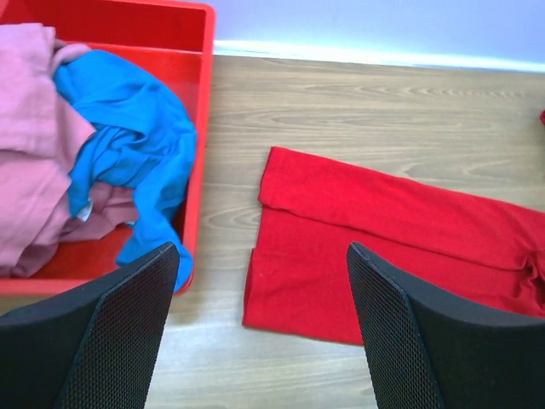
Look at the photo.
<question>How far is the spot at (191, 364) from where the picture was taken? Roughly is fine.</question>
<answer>The camera is 35 cm from the spot at (191, 364).</answer>
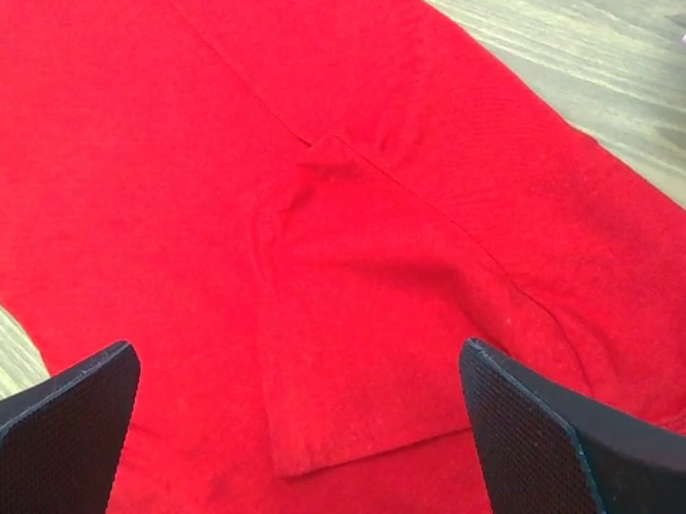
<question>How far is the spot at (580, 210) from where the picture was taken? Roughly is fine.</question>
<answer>The camera is 28 cm from the spot at (580, 210).</answer>
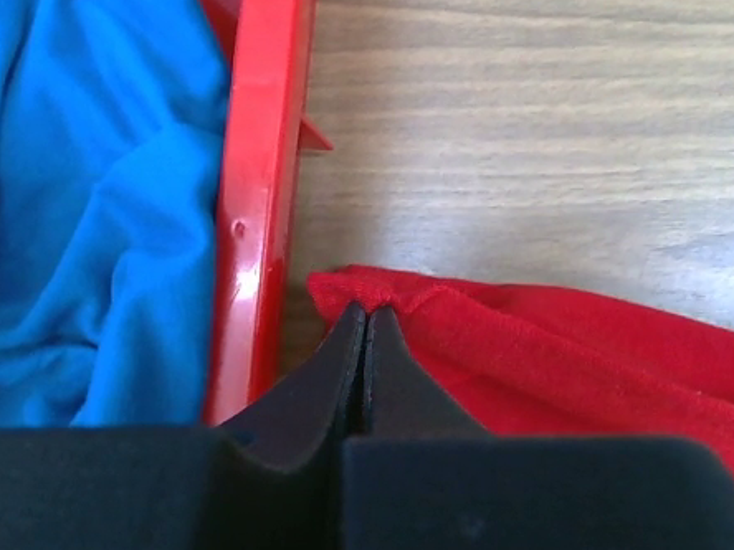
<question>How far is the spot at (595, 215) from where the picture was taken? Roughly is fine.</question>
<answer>The camera is 21 cm from the spot at (595, 215).</answer>
